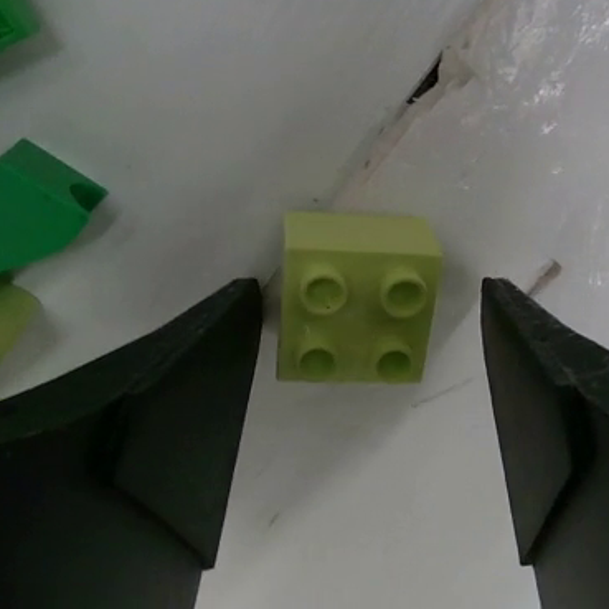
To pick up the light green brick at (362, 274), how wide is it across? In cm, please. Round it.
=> Roughly 3 cm.
